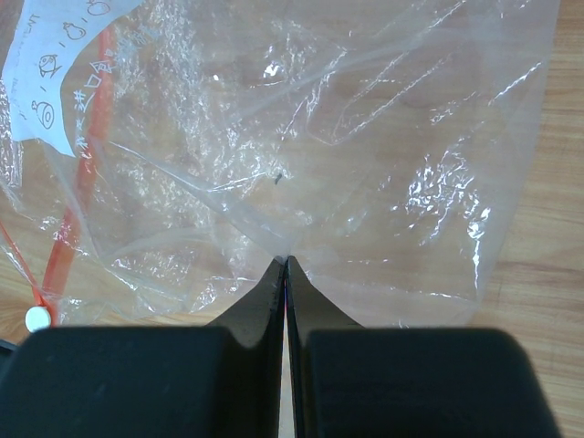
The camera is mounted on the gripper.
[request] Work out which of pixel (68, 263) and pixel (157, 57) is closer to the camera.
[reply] Pixel (157, 57)
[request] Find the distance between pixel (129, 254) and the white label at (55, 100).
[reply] 0.153 m
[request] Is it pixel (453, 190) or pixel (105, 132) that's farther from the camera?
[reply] Pixel (105, 132)
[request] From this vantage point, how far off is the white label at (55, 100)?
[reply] 0.307 m
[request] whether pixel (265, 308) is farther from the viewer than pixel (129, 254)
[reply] No
